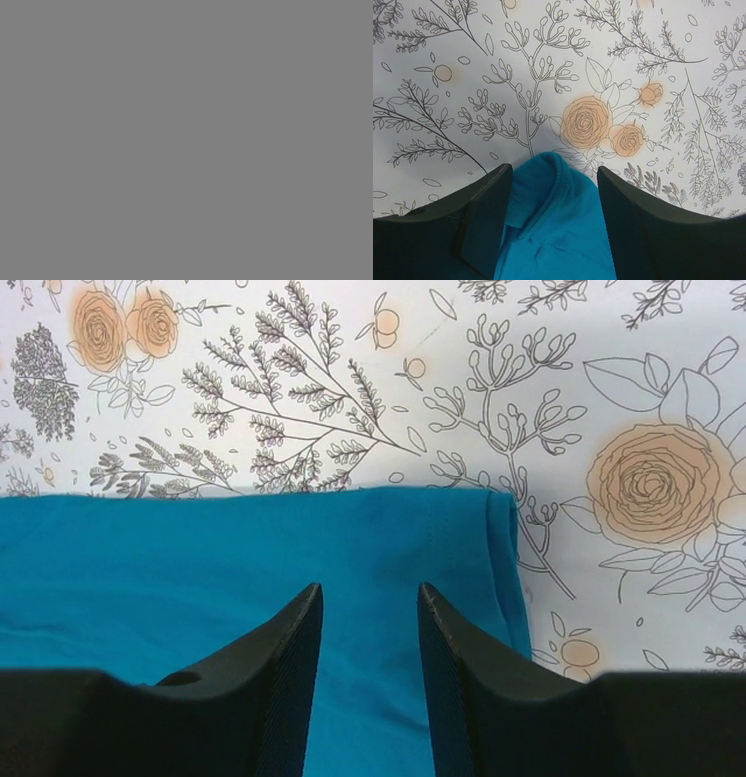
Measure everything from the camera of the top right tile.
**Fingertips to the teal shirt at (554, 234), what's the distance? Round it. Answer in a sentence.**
Measured at the fingertips, my distance to the teal shirt at (554, 234) is 6 centimeters.

